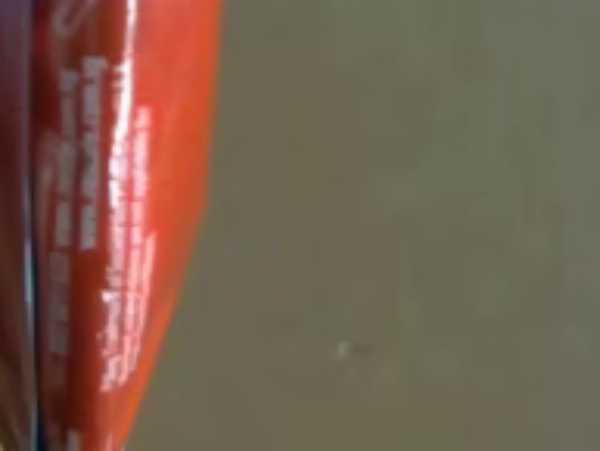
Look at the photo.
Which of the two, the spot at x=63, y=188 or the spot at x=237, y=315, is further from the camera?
spot at x=237, y=315
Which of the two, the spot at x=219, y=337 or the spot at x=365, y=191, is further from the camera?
spot at x=219, y=337
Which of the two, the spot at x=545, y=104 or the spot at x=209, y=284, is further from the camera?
spot at x=209, y=284
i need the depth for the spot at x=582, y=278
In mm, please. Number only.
301
